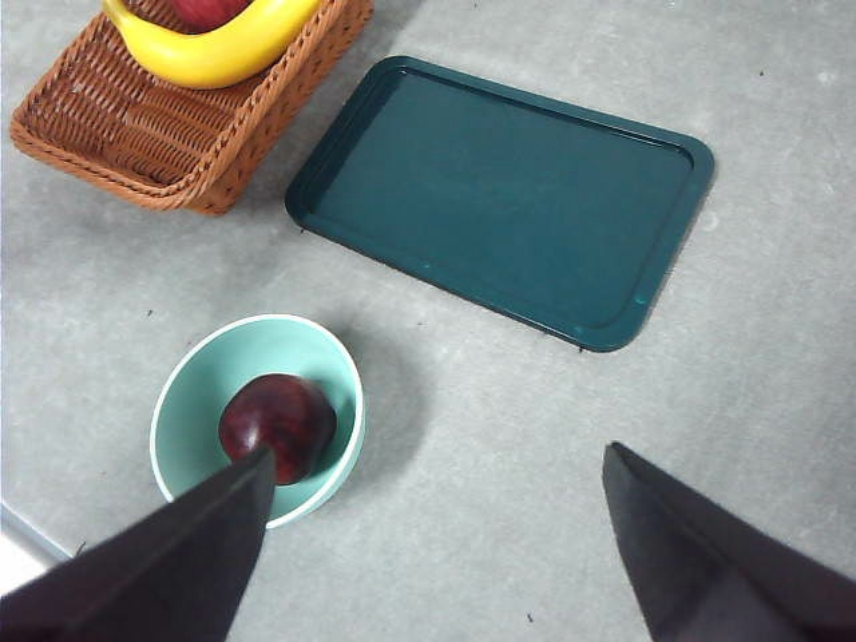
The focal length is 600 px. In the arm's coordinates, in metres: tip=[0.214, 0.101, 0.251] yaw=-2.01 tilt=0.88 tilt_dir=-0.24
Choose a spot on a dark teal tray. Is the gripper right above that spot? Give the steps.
Dark teal tray: pixel (502, 194)
Where the gripper would land: (533, 571)
Offset right in the picture ≈ -0.004 m
Offset up in the picture ≈ 0.238 m
Picture right, in the arm's axes = (cos(yaw), sin(yaw)) = (cos(-2.01), sin(-2.01)) = (-0.425, -0.905)
Picture up, in the arm's axes = (-sin(yaw), cos(yaw)) = (0.905, -0.425)
Move = offset right × picture right + offset up × picture up = -0.004 × (-0.425, -0.905) + 0.238 × (0.905, -0.425) = (0.217, -0.098) m
New position = tip + move = (0.214, 0.101) + (0.217, -0.098) = (0.431, 0.003) m
Distance to move = √(0.217² + (-0.098)²) = 0.238 m
Lined up (within 0.02 m)? 0.238 ≥ 0.02, so no
